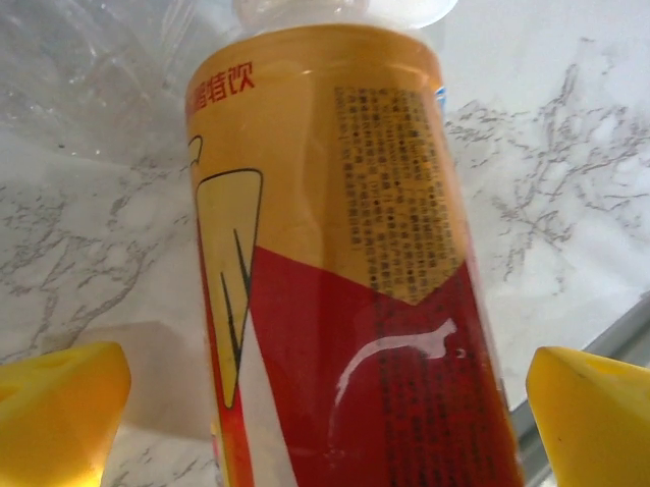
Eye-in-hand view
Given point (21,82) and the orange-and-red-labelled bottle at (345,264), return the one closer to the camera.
The orange-and-red-labelled bottle at (345,264) is nearer the lens.
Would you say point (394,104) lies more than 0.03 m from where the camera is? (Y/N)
Y
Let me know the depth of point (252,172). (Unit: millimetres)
Point (252,172) sits about 65 mm away.
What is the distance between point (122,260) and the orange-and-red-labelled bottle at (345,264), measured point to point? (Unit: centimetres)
~6.9 cm
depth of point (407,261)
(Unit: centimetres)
It's roughly 6.2 cm from the lens.
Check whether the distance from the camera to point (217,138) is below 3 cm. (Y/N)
N
